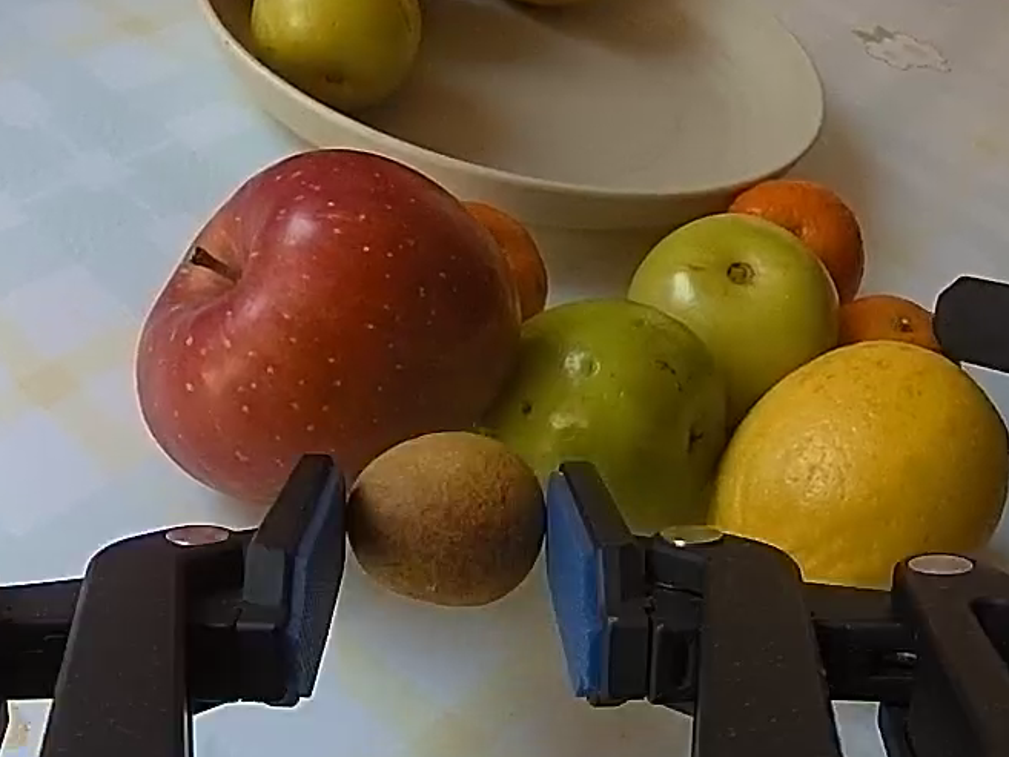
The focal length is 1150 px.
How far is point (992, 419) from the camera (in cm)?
19.6
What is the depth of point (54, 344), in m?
0.235
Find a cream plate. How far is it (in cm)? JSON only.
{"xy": [635, 106], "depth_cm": 35.8}
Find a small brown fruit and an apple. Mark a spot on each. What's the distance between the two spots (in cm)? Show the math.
Small brown fruit: pixel (447, 515), depth: about 14.1 cm
Apple: pixel (337, 314), depth: about 18.0 cm
Difference in the image plane: about 2.8 cm
Depth difference = 18.0 - 14.1 = 3.9 cm
Straight-line distance = sqrt(difference in the image plane^2 + depth difference^2) = sqrt(2.8^2 + 3.9^2) = 4.8 cm
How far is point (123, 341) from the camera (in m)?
0.240
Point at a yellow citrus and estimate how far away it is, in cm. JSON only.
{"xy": [874, 459], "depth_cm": 18.8}
